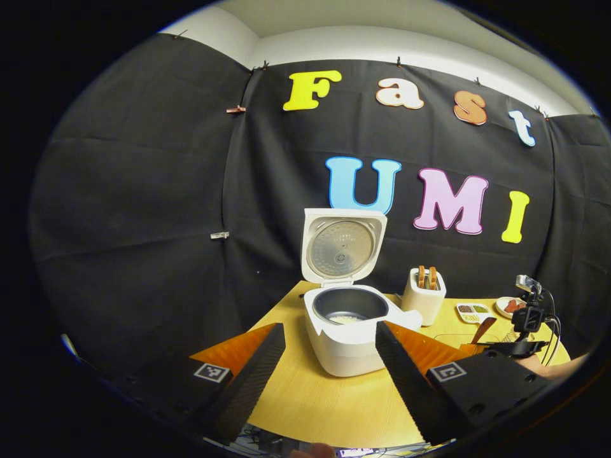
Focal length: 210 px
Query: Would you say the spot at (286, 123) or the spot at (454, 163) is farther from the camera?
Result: the spot at (286, 123)
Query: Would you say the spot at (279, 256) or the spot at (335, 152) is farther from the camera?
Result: the spot at (279, 256)
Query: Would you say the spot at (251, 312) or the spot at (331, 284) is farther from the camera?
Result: the spot at (251, 312)
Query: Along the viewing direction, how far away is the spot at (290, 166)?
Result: 91.3 cm
